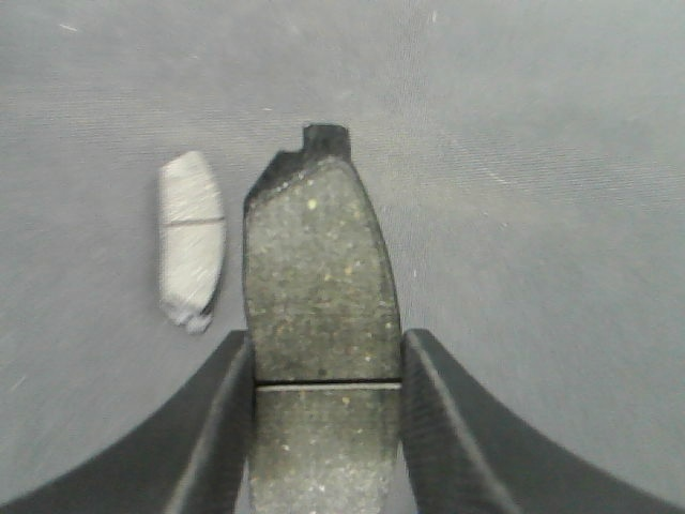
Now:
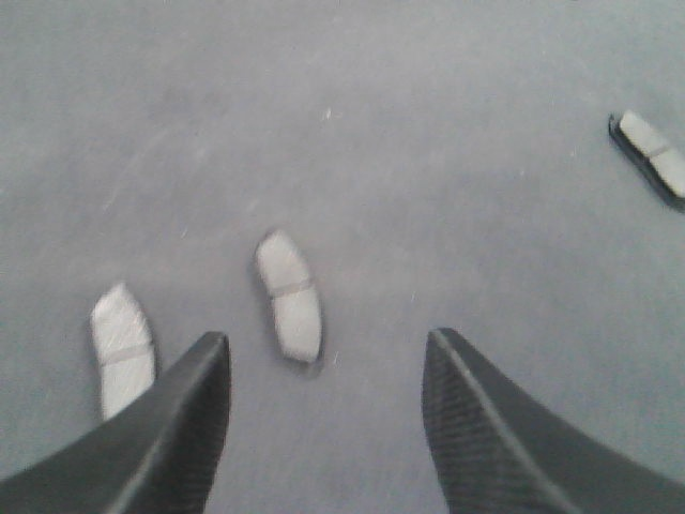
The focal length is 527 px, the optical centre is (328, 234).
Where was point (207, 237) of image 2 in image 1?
[291, 119]
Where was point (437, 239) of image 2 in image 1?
[536, 170]
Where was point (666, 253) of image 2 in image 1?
out of view
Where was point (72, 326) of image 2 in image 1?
[138, 182]
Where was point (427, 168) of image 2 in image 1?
[533, 95]
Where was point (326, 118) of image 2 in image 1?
[432, 20]
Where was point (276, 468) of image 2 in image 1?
hidden
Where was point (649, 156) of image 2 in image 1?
out of view
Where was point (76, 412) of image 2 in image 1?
[135, 274]
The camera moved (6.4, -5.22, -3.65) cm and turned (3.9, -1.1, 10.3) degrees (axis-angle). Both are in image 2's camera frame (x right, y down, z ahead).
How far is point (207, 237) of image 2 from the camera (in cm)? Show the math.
Same point in image 1: (291, 119)
Lens distortion: small
Corrected for the turn = (291, 119) rotated by (-3.9, 1.1, -10.3) degrees = (285, 163)
Disparity in x = 285 − 207 = 78 px
Pixels from centre = 285 − 328 = -43 px
Depth = (focal length × move right − pixels from centre × move ahead) ÷ disparity = (527 × 6.4 − (-43) × (-3.65)) ÷ 78 = (3372.8 − 156.95) ÷ 78 = 3215.85 ÷ 78 = 41.2 cm
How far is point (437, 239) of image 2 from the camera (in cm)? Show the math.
Same point in image 1: (536, 170)
Lens distortion: small
Corrected for the turn = (536, 170) rotated by (-3.9, 1.1, -10.3) degrees = (534, 169)
Disparity in x = 534 − 437 = 97 px
Pixels from centre = 534 − 328 = 206 px
Depth = (focal length × move right − pixels from centre × move ahead) ÷ disparity = (527 × 6.4 − 206 × (-3.65)) ÷ 97 = (3372.8 − (-751.9)) ÷ 97 = 4124.7 ÷ 97 = 42.5 cm
